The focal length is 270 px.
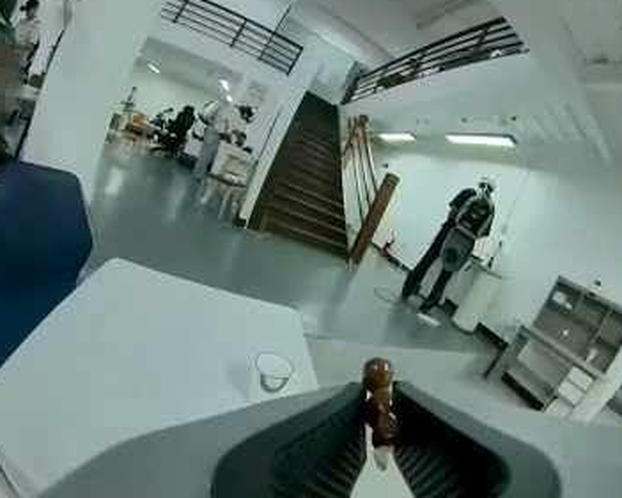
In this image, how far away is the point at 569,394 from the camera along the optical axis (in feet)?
4.611

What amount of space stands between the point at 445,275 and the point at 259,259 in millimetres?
1986

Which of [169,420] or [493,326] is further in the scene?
[493,326]

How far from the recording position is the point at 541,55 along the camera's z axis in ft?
4.119

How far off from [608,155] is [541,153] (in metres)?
1.014

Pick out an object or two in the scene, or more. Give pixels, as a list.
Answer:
- blue chair (16, 256)

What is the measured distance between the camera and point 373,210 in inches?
138.97

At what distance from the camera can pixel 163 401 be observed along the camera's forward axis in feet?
1.535

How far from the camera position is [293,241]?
3.473 metres

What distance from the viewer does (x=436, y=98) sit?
125.21 inches

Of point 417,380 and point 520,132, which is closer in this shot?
point 417,380

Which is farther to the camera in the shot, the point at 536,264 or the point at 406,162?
the point at 406,162

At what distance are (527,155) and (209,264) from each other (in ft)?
13.094

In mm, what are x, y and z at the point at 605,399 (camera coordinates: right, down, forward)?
(2762, 1542, 1392)

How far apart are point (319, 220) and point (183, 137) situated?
13.030 ft

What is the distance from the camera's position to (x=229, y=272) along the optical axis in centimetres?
203.5

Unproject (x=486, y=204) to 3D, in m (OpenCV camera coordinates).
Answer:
(1.935, -0.521, 2.552)

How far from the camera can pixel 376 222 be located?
3.560 metres
